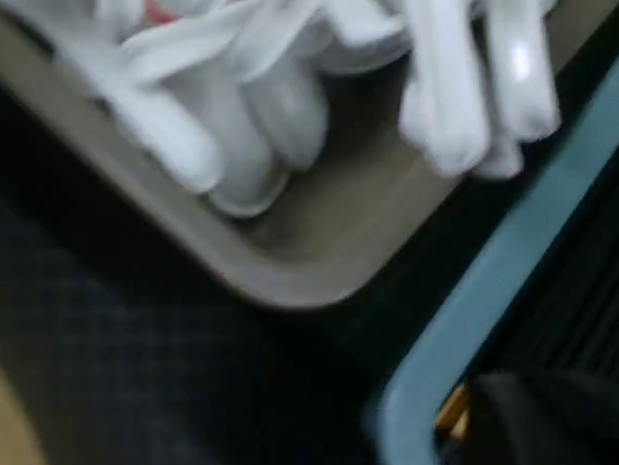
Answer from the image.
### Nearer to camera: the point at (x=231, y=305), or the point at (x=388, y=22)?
The point at (x=388, y=22).

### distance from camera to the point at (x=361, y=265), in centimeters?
Approximately 30.1 cm.

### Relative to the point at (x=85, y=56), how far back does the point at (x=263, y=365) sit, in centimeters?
Approximately 8.7 cm.

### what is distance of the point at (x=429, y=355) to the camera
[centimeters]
Approximately 28.6 cm.

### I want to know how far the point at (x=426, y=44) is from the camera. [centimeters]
Approximately 27.6 cm.

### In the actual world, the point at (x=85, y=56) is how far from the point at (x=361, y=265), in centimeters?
Approximately 10.3 cm.

